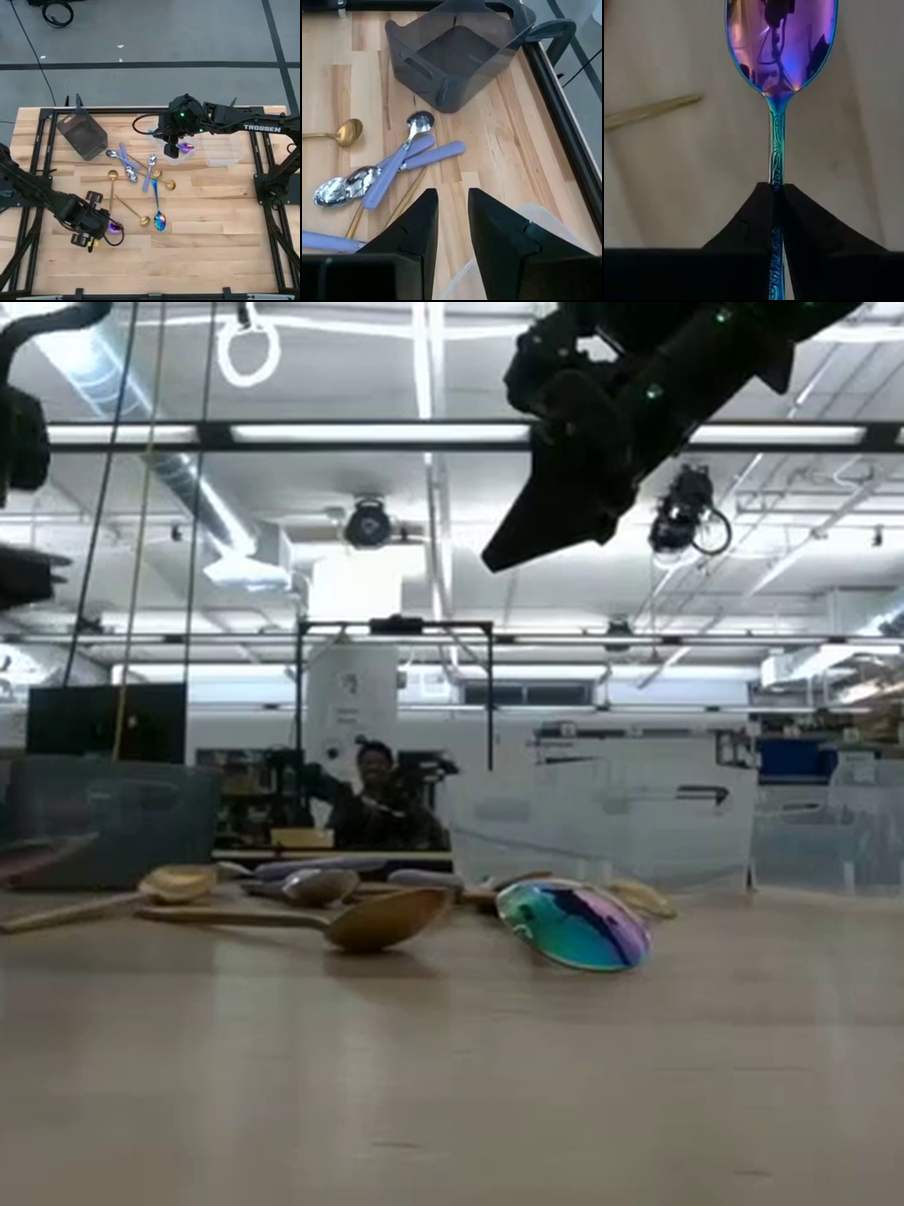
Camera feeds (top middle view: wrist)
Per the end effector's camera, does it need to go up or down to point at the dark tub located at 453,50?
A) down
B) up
B) up
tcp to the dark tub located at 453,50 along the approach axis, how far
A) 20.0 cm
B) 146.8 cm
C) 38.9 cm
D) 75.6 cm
C) 38.9 cm
